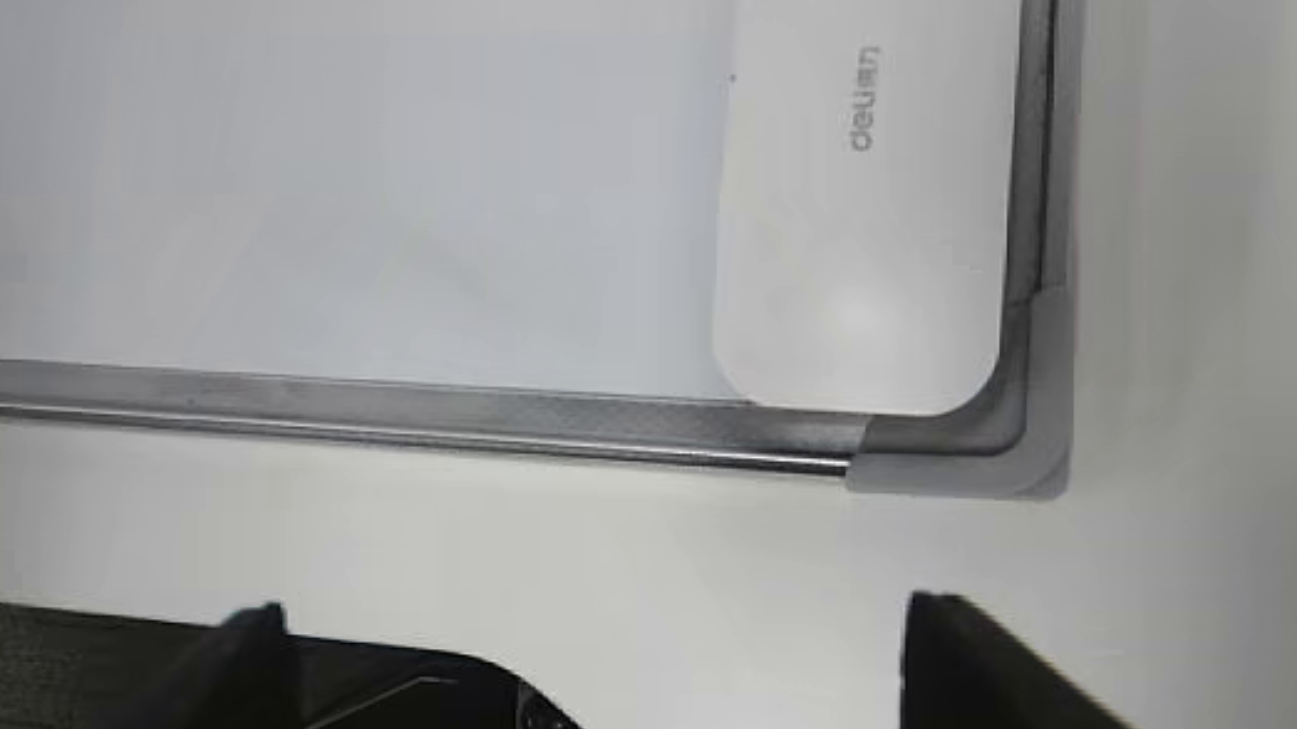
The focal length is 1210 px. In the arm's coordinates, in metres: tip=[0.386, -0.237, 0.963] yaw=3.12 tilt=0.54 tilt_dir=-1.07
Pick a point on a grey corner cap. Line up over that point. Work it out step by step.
Grey corner cap: at (973, 445)
Spot straight below the gripper: (786, 559)
Error right in the image ≈ 0.041 m
Error up in the image ≈ 0.026 m
Image right, in the arm's axes = (cos(yaw), sin(yaw)) = (cos(3.12), sin(3.12)) = (-1.000, 0.022)
Image up, in the arm's axes = (-sin(yaw), cos(yaw)) = (-0.022, -1.000)
Move = error right · image right + error up · image up = 0.041 · (-1.000, 0.022) + 0.026 · (-0.022, -1.000) = (-0.042, -0.025) m
Goal = tip + move = (0.386, -0.237) + (-0.042, -0.025) = (0.344, -0.262) m
Distance to move = √((-0.042)² + (-0.025)²) = 0.049 m
Already lined up (within 0.02 m)? 0.049 ≥ 0.02, so no
